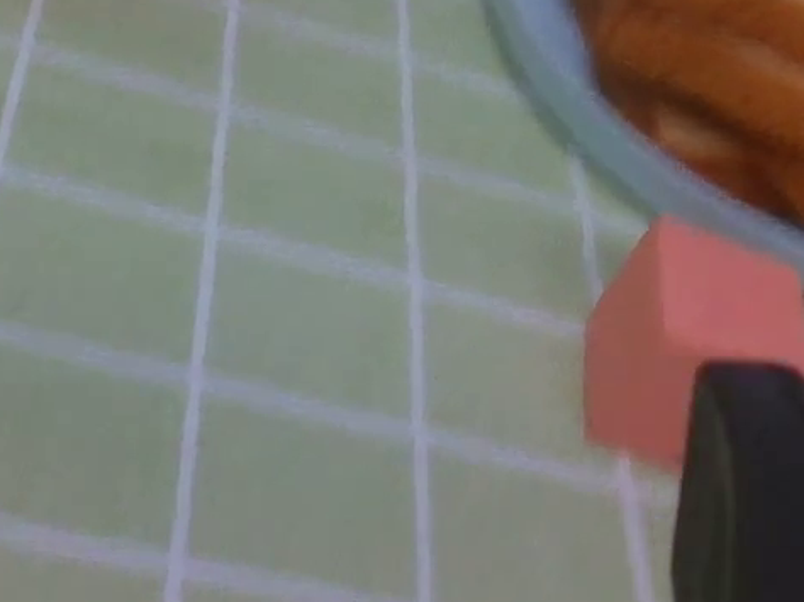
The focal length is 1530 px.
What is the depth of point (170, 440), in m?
0.276
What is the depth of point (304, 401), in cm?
29.5
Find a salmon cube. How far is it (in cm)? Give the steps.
Position in the image: (669, 309)
Endpoints: (654, 467), (742, 248)
Span in the image = √((742 - 654)² + (467 - 248)²) = 236 px
Physical span ≈ 4.9 cm
Distance from the camera = focal length × physical span / span in the image = 1530 × 4.9 / 236 = 31.8 cm
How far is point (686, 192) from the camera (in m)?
0.373
